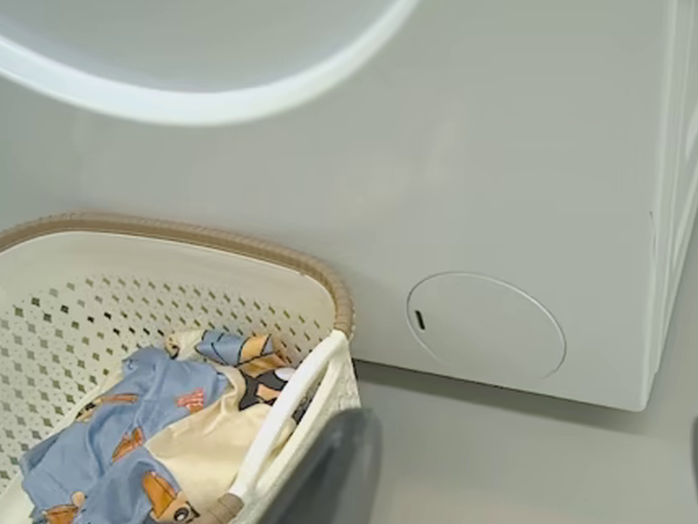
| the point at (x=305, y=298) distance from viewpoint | 50 centimetres |
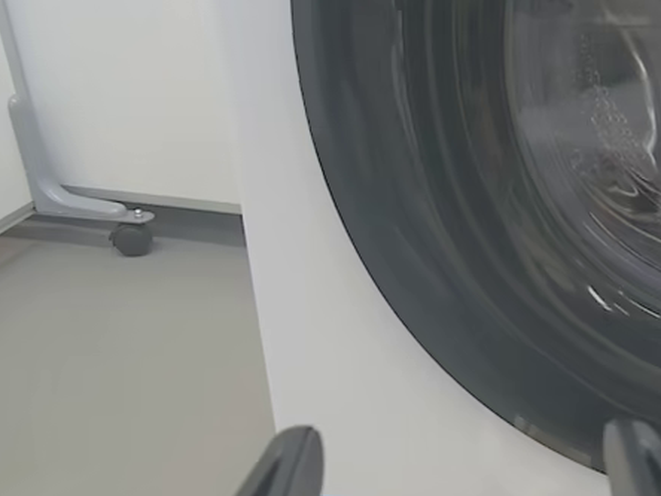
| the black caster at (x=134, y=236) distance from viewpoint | 117 centimetres |
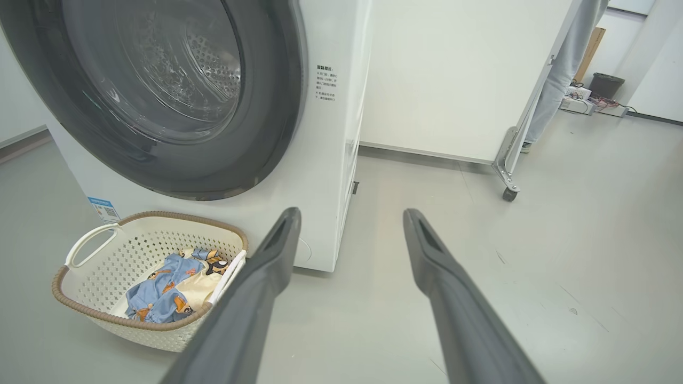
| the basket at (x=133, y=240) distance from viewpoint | 53 centimetres |
